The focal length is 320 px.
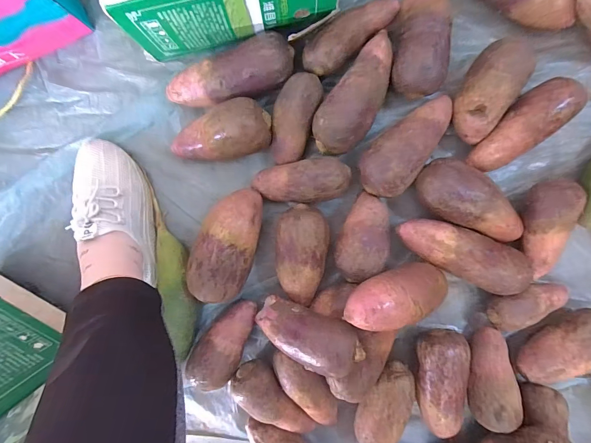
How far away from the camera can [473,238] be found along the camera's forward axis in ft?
1.404

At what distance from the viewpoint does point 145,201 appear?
18.71 inches

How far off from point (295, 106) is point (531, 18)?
334 millimetres

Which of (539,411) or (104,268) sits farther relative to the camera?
(539,411)

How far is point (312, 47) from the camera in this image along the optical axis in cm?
42.3

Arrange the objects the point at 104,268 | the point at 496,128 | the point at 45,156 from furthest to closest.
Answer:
the point at 45,156
the point at 496,128
the point at 104,268

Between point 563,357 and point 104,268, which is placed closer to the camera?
point 104,268

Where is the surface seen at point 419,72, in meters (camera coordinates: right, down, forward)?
(0.159, -0.191, 0.405)

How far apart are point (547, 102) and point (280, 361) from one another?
49.3 centimetres

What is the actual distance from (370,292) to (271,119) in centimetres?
26.3

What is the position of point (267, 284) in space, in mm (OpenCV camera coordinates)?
(-43, 99, 497)

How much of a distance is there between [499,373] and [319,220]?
328 millimetres

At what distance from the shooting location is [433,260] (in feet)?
1.436

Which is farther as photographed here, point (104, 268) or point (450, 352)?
point (450, 352)

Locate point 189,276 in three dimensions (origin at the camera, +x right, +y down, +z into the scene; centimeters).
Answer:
(-14.3, 7.5, 42.5)

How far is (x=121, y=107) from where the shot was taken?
1.556ft

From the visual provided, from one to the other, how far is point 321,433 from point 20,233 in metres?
0.576

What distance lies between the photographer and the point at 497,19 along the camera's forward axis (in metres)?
0.446

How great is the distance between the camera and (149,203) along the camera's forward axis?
48.0 cm

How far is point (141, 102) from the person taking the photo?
0.470 m

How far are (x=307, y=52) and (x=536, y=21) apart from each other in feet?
1.005

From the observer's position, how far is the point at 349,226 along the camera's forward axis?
0.430 m

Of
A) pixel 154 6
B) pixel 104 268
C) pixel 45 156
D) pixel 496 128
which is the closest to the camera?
pixel 154 6
